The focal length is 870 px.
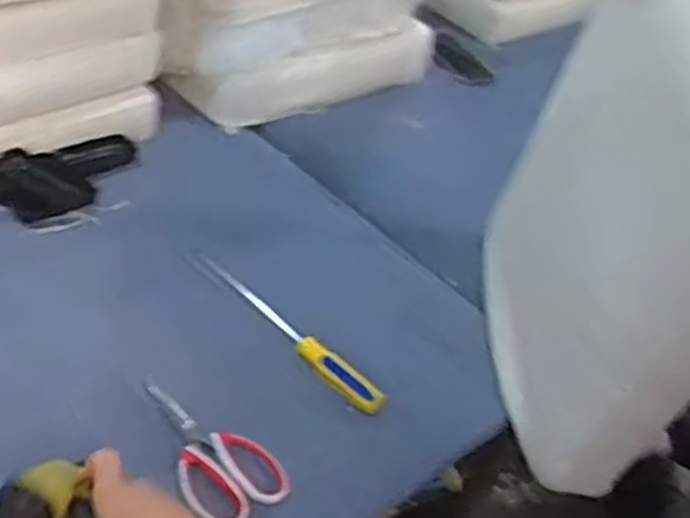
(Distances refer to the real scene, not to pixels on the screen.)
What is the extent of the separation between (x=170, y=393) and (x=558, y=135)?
1.822 ft

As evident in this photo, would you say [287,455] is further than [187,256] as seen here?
No

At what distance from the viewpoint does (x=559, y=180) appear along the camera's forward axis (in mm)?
1080

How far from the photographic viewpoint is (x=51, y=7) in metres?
1.034

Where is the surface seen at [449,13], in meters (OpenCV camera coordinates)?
(0.194, -0.477, 1.798)

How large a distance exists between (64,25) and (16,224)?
0.843 feet

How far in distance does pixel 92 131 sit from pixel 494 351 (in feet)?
1.993

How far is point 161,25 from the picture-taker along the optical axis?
3.877 feet

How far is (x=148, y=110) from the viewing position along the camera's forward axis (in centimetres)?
123.6

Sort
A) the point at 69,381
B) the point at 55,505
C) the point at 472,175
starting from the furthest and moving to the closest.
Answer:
the point at 472,175 > the point at 69,381 > the point at 55,505

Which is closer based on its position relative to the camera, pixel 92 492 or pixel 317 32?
pixel 92 492

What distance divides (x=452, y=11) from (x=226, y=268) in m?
0.950

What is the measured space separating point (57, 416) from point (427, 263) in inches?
22.29

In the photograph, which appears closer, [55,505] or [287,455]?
[55,505]

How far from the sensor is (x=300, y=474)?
2.872ft

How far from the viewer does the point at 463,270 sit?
1207 millimetres

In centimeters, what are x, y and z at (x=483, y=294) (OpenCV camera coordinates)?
(17.5, 4.8, 118.0)

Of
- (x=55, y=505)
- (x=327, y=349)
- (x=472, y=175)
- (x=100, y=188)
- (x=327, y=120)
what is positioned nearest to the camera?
(x=55, y=505)

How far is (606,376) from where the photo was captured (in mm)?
870

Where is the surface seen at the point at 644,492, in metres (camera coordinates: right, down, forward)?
(0.460, 0.368, 1.444)

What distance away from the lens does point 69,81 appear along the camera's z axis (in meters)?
1.119

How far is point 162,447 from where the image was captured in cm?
84.8

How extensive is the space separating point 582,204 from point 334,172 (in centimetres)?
40.6
